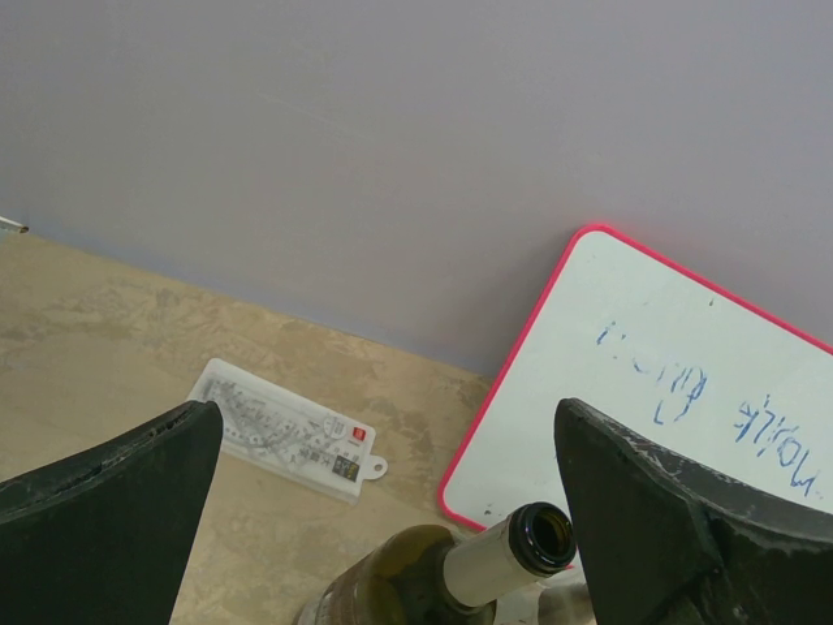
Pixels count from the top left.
- Which way must the white protractor case @ <285, 432> move to reach the whiteboard @ <646, 344>, left or right?
- Right.
- Please state how far the whiteboard @ <646, 344> has to travel left/right, up/down and forward/back, in directions relative to the camera, to get to the dark bottle @ <431, 580>.
- 20.0 centimeters left, 10.6 centimeters down and 22.6 centimeters back.
- Is the width of the white protractor case @ <285, 432> under 4 centimeters?
- No.
- On screen, must the dark bottle move down or up to reach the white protractor case @ <285, 432>?
- Up.
- compared to the dark bottle, is the white protractor case @ <285, 432> farther from or closer to the camera?
- Farther.
